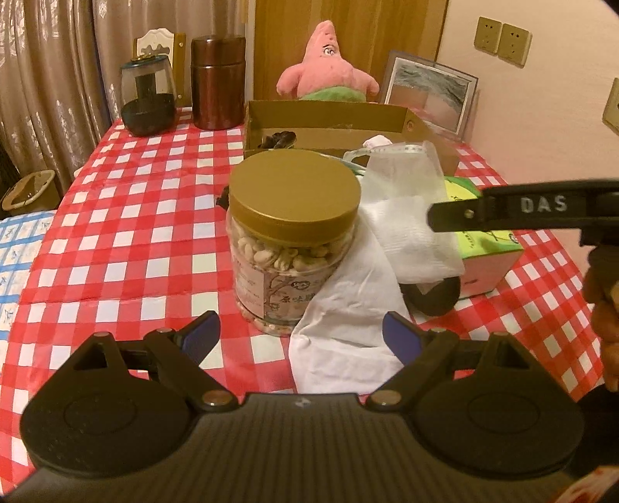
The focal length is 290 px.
I want to know how far the jar at (293, 231) is from the camera. Give it in millimeters. Reply in plain English.
Somewhere near 172 mm.
What's the z-distance of the white sheet at (348, 321) from the camera (millimeters)? Reply in plain English.
I'd estimate 226 mm.
I want to know how far the spot at pixel (185, 312) is from the camera. Give it in millimeters. Reply in plain English.
The depth is 261 mm.
